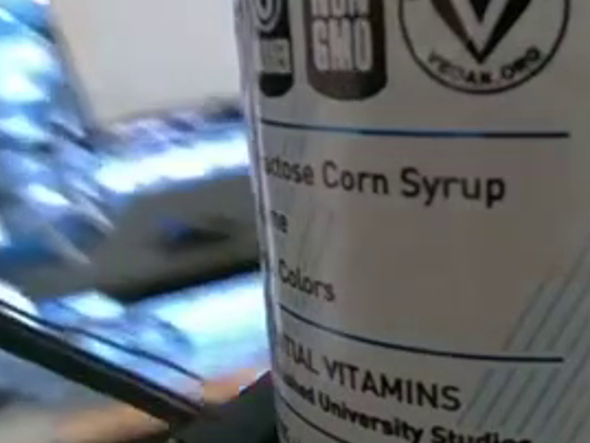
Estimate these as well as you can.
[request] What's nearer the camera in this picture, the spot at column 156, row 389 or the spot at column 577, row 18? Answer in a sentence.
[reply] It's the spot at column 577, row 18.
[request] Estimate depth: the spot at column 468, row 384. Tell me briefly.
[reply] About 0.06 metres from the camera.
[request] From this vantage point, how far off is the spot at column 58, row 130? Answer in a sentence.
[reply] I'd say 3.42 metres.
